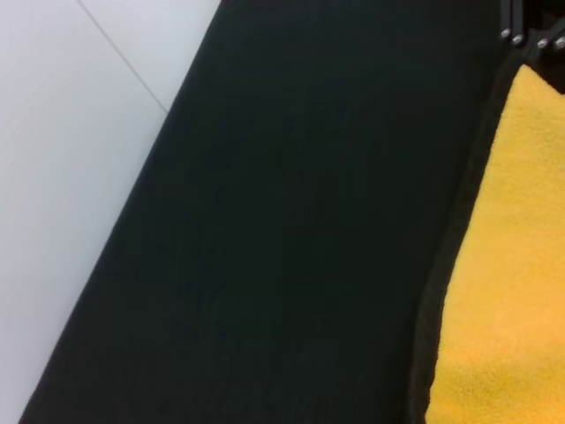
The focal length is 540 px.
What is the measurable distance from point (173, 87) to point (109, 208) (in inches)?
5.05

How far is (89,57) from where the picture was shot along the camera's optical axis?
0.421 meters

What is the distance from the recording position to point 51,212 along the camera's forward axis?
0.397m

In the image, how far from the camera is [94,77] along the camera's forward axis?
1.387ft

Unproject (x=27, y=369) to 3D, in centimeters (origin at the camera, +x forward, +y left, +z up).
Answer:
(38.9, 17.8, -11.1)

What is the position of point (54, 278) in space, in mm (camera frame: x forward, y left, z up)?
(401, 164, -48)

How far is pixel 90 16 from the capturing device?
0.426 meters

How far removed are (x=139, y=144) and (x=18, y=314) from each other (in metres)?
0.161

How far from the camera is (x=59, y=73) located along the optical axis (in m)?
0.402

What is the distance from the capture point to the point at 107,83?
0.431 metres

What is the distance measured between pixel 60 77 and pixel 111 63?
4.8 centimetres

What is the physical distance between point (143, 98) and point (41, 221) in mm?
135

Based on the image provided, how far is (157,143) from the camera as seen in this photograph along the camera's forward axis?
464mm

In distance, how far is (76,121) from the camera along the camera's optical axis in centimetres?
41.0

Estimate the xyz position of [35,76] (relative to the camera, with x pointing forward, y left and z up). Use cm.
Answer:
(38.8, 17.2, 9.9)

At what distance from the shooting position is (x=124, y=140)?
17.43 inches

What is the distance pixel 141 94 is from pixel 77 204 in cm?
11.1

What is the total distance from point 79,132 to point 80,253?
0.092 meters
